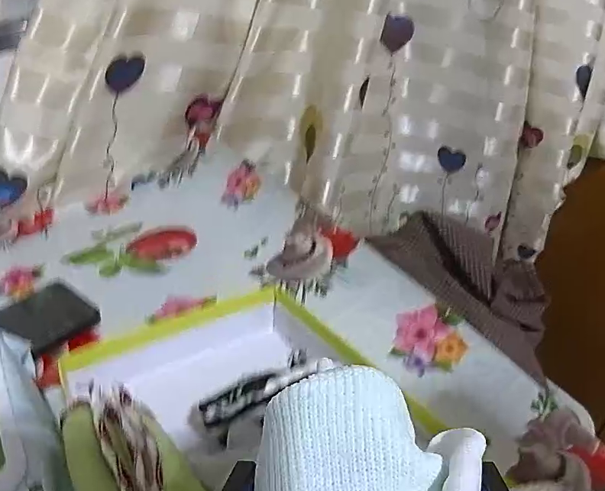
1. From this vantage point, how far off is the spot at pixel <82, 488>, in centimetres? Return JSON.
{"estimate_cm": 14.0}
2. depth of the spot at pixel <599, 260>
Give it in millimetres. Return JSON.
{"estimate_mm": 797}
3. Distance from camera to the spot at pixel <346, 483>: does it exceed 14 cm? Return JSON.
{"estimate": false}
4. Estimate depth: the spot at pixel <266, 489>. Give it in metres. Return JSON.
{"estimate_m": 0.091}
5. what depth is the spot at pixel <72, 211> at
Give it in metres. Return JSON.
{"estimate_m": 0.496}
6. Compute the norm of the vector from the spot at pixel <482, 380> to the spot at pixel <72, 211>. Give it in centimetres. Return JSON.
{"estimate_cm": 45.8}
